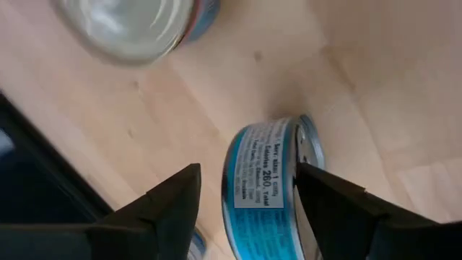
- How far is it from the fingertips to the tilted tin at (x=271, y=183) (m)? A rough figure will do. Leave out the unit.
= 0.02
